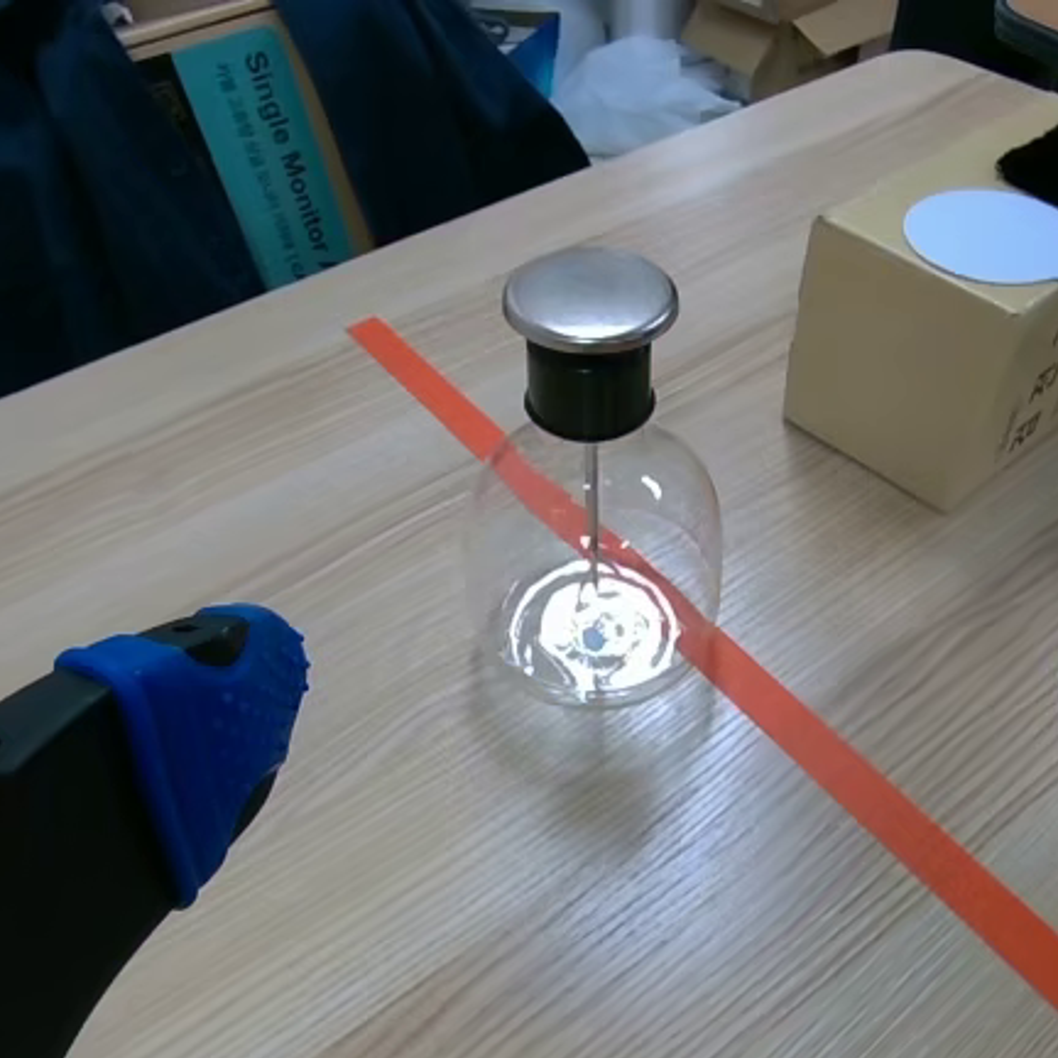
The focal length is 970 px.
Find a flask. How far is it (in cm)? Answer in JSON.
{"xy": [589, 562], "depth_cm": 32.2}
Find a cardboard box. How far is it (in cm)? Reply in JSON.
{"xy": [926, 373], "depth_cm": 38.4}
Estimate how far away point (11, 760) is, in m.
0.071
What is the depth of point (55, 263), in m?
0.524
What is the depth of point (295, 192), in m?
0.583
